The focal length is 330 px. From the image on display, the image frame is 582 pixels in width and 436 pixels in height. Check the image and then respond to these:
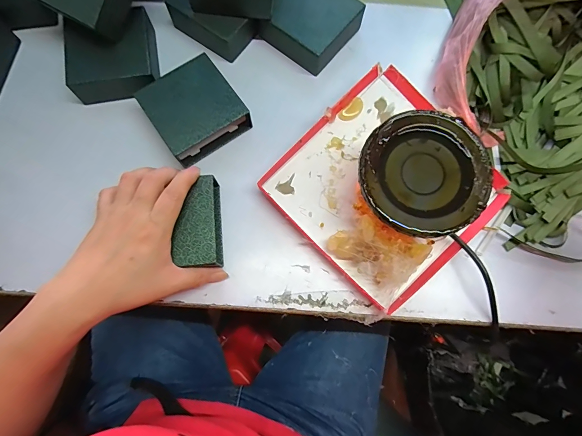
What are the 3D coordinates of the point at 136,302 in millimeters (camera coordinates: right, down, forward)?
(-135, 74, 289)

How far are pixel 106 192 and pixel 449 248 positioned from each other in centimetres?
35.5

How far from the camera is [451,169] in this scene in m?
0.302

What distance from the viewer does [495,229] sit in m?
0.359

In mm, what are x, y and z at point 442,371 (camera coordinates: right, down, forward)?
(411, 415, 875)

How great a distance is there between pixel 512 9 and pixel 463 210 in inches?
9.85

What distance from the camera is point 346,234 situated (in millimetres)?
339

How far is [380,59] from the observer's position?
44.1 centimetres

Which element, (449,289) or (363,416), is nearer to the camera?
(449,289)

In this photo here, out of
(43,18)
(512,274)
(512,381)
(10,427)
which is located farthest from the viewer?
(512,381)

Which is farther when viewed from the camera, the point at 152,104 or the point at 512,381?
the point at 512,381

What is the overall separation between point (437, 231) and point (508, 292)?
0.140 metres

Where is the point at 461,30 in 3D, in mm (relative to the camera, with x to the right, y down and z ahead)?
(195, -214, 386)

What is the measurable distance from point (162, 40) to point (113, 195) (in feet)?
0.757

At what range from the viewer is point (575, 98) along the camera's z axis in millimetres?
378

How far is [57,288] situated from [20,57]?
30.8 centimetres

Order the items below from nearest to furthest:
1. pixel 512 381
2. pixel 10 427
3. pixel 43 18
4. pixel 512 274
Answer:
pixel 10 427, pixel 512 274, pixel 43 18, pixel 512 381

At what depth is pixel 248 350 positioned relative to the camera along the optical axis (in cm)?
64.2

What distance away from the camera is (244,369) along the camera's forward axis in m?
0.553

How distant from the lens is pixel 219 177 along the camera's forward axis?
0.375 m

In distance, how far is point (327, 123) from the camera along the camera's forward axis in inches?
14.83

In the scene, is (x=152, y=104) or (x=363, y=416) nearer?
(x=152, y=104)

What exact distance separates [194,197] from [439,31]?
0.388m
